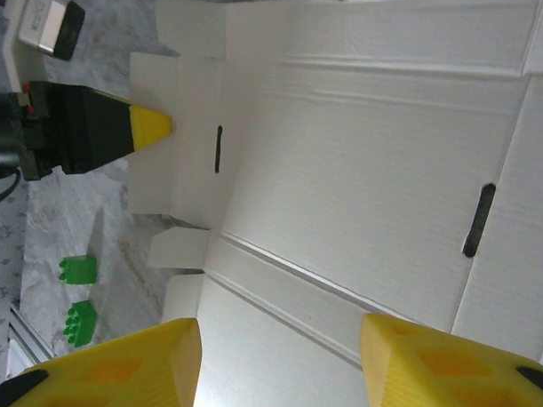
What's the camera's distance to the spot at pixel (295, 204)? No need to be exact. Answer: 0.25 metres.
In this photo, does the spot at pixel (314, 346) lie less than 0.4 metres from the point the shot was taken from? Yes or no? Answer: Yes.
